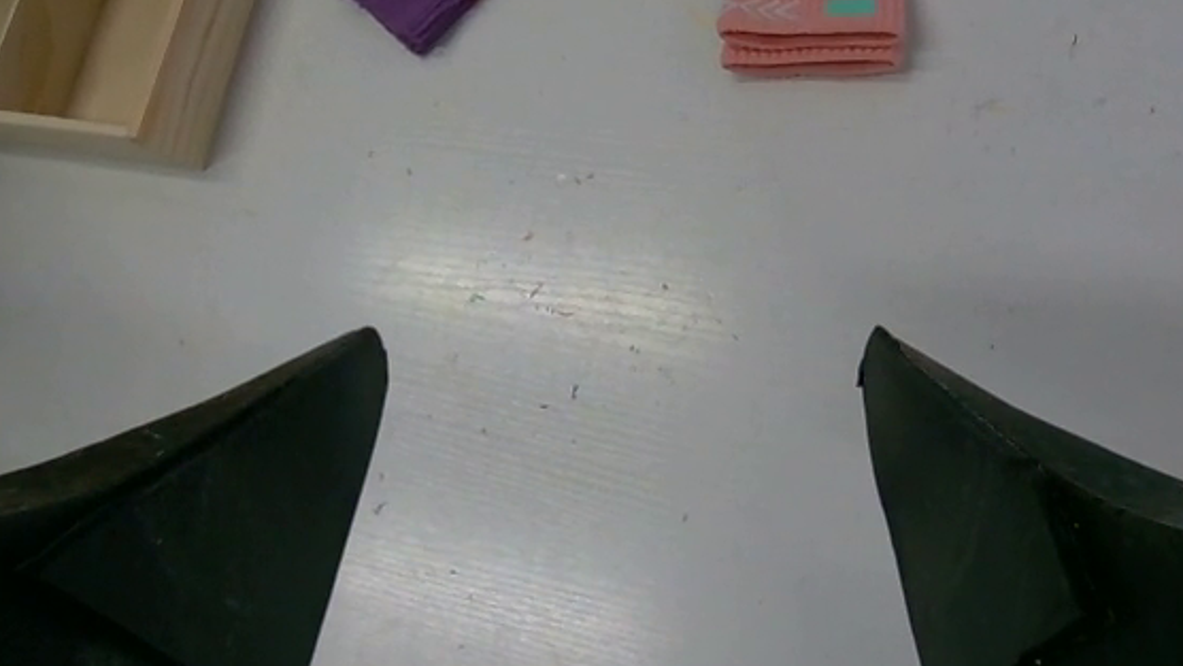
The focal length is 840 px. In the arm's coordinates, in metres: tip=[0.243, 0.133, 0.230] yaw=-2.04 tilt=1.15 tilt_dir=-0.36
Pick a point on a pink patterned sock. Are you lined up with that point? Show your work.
Pink patterned sock: pixel (813, 5)
Where the gripper would land if lowered straight down: (776, 426)
Error right in the image ≈ 0.027 m
Error up in the image ≈ 0.183 m
Image right, in the arm's axes = (cos(yaw), sin(yaw)) = (cos(-2.04), sin(-2.04)) = (-0.452, -0.892)
Image up, in the arm's axes = (-sin(yaw), cos(yaw)) = (0.892, -0.452)
Move = error right * image right + error up * image up = 0.027 * (-0.452, -0.892) + 0.183 * (0.892, -0.452) = (0.151, -0.107) m
Goal = tip + move = (0.243, 0.133) + (0.151, -0.107) = (0.394, 0.026) m
Distance to move = sqrt(0.151^2 + (-0.107)^2) = 0.185 m
Lined up (within 0.02 m)? 0.185 >= 0.02, so no
